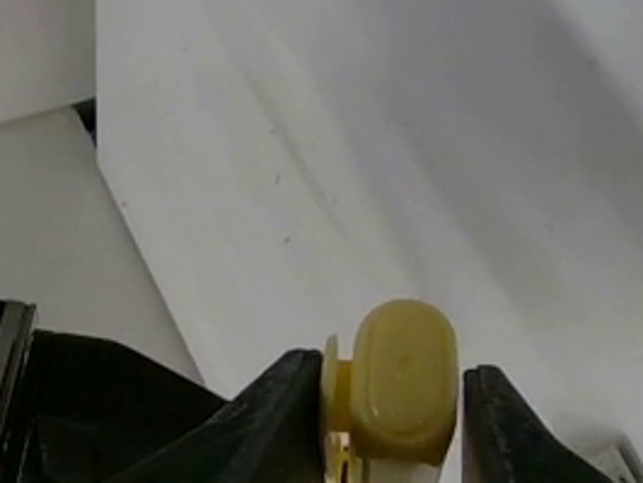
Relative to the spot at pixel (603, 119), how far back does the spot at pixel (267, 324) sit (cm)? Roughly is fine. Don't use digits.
Thirty-four centimetres

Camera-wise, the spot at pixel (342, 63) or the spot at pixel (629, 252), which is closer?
The spot at pixel (629, 252)

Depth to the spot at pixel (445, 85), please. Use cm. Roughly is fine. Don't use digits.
Thirty-five centimetres

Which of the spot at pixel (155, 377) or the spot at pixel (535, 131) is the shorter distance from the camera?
The spot at pixel (155, 377)

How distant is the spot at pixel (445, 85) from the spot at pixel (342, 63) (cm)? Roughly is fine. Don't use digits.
Eight centimetres

